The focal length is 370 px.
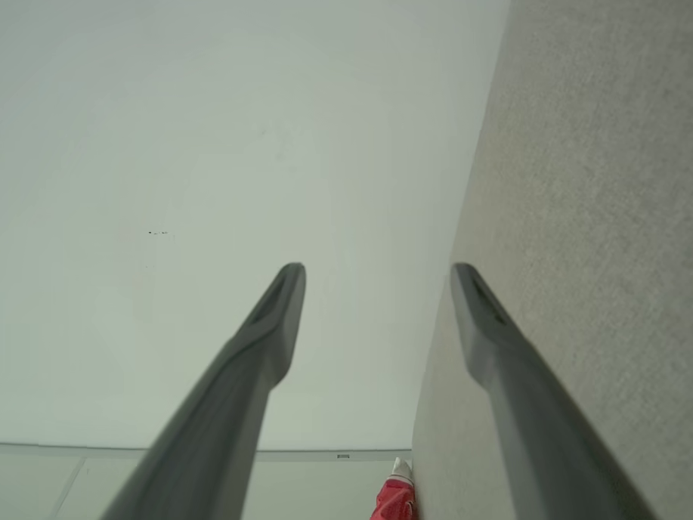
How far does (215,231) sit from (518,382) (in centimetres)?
71.0

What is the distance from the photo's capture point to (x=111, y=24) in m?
0.52

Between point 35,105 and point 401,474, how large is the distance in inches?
35.67

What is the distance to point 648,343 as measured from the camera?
15.1 cm

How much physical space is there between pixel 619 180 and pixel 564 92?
79 mm

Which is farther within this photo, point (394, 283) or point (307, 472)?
point (307, 472)

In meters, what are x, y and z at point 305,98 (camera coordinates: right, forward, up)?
(-0.063, 0.569, 0.251)

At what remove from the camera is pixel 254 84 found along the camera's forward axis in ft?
1.84

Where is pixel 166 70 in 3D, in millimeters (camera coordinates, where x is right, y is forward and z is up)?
(-267, 555, 283)

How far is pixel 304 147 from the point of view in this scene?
0.61 metres

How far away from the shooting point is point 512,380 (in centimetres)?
6.9

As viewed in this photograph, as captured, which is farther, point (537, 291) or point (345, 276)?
point (345, 276)

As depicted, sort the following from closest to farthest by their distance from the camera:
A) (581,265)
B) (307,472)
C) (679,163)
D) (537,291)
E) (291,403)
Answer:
(679,163) → (581,265) → (537,291) → (291,403) → (307,472)

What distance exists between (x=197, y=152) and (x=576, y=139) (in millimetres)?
582

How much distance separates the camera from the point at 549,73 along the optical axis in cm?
23.0

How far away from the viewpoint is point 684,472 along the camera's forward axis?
13.3cm

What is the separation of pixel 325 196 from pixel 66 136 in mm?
431

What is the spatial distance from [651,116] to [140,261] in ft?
2.69

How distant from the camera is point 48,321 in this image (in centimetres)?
85.9

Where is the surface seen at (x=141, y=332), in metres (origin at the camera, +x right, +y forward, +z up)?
(-0.468, 0.875, -0.165)

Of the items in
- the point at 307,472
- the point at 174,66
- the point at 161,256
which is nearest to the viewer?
the point at 174,66

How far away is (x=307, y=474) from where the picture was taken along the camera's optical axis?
115.1 cm

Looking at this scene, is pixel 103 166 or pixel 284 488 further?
pixel 284 488
